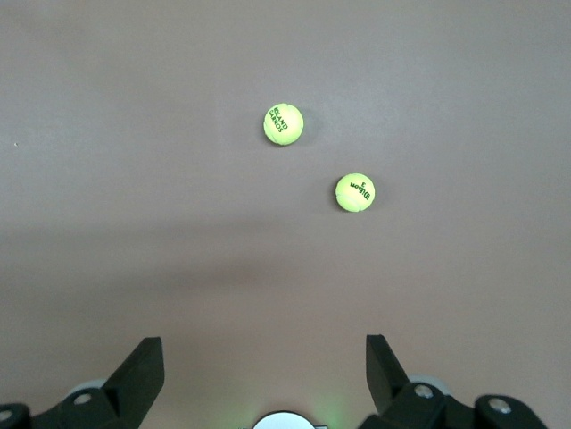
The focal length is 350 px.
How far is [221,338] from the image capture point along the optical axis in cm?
69.0

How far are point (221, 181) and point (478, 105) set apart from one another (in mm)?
487

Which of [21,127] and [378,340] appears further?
[21,127]

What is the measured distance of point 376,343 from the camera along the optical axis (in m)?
0.141

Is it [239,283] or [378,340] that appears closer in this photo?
[378,340]

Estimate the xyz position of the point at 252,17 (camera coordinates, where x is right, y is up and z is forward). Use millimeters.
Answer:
(-62, 344, 595)

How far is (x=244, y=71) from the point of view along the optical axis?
0.610 m

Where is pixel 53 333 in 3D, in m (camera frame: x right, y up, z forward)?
(-0.471, -0.237, 0.689)

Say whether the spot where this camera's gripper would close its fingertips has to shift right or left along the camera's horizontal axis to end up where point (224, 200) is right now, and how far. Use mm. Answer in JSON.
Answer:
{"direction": "left", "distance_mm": 107}

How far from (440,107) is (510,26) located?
178mm

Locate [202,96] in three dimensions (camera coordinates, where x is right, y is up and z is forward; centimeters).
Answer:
(-15.3, 21.3, 61.6)

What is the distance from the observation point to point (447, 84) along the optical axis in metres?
0.612

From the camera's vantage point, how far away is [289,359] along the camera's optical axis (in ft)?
2.287

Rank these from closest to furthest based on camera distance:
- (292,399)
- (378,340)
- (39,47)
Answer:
(378,340)
(39,47)
(292,399)

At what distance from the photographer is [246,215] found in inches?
25.60

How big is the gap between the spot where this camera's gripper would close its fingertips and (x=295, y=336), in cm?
55.6

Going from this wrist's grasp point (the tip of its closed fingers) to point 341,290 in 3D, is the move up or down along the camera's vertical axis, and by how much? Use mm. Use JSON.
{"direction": "down", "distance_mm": 84}

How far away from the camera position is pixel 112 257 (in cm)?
66.4

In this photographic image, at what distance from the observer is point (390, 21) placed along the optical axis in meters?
0.596

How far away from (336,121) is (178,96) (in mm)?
287

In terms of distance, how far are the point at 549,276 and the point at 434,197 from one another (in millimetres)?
283

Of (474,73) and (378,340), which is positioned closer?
(378,340)

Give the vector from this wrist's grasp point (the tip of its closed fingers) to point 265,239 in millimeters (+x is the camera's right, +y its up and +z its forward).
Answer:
(-31, 14, 494)

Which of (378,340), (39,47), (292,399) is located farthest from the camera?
(292,399)

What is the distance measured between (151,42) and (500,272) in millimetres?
778

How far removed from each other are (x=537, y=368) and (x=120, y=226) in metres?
0.879

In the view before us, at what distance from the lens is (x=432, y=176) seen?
63.8 centimetres
